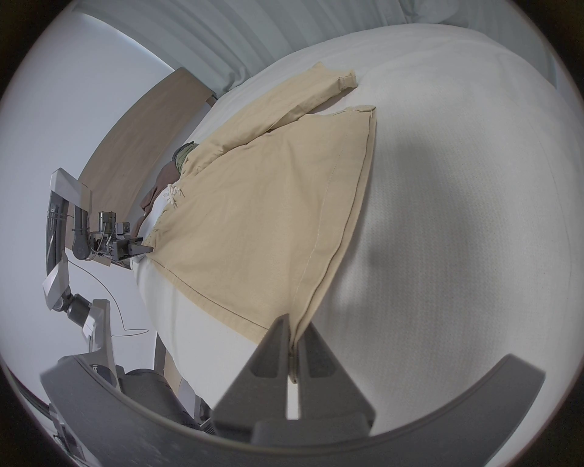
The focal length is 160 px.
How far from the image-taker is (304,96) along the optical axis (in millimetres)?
170

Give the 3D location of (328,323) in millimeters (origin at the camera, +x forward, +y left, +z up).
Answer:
(95, -25, -60)

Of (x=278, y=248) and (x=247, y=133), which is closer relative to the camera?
(x=278, y=248)

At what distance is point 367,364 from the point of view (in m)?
0.07

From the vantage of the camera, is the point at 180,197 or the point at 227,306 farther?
the point at 180,197

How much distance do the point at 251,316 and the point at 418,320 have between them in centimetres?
11.5

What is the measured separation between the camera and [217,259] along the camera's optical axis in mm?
158

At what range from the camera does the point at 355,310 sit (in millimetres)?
90

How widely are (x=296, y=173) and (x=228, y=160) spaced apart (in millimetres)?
159

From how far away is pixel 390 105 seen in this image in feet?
0.40

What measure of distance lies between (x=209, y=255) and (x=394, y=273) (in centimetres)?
17.7

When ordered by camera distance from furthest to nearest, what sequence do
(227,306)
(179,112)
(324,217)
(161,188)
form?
(179,112) > (161,188) > (227,306) > (324,217)

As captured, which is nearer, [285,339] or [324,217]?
[285,339]

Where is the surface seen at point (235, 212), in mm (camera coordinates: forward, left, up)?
(169, 62, 24)

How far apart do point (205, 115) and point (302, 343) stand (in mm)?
1558

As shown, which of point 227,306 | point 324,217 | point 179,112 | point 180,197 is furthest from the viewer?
point 179,112

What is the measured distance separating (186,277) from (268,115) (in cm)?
25.1

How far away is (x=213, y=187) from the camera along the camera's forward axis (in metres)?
0.22

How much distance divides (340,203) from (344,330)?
0.08 m

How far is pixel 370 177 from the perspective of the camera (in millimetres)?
110

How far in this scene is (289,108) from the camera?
179 mm

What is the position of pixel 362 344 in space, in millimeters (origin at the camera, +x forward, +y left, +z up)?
(80, -44, -68)

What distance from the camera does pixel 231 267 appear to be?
0.14m
